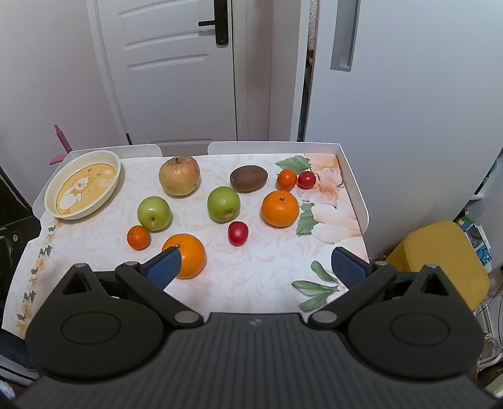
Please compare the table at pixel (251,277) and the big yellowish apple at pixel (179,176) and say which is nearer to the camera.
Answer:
The table.
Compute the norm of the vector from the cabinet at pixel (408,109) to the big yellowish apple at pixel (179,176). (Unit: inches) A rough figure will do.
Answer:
Roughly 22 inches.
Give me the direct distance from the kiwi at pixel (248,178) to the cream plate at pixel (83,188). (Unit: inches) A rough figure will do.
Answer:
Roughly 14 inches.
